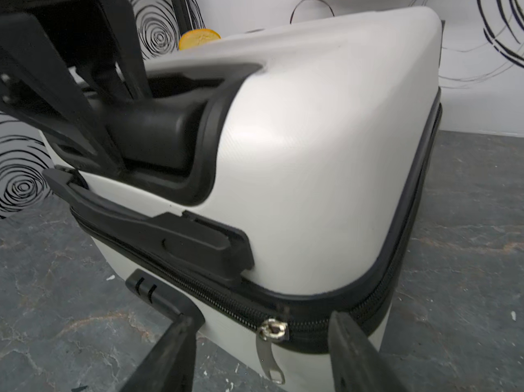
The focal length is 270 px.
Euclidean distance to the black handle at <186, 241> from fingertips	5.6 cm
